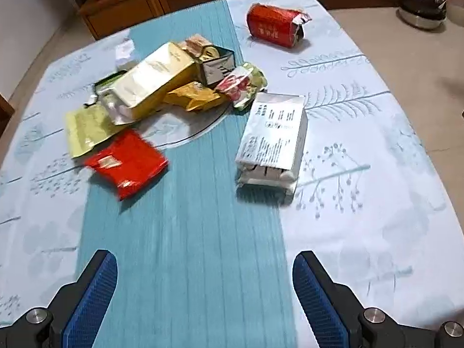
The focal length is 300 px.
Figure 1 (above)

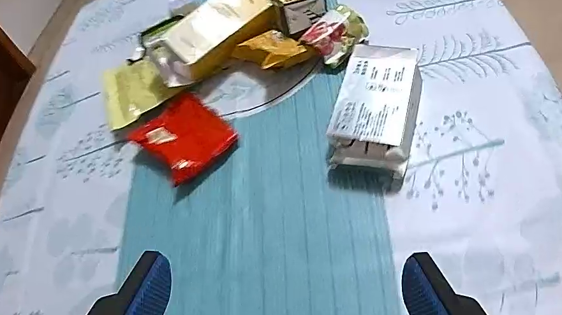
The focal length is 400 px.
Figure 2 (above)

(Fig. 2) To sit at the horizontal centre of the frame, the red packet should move right.
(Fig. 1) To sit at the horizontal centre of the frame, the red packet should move right.
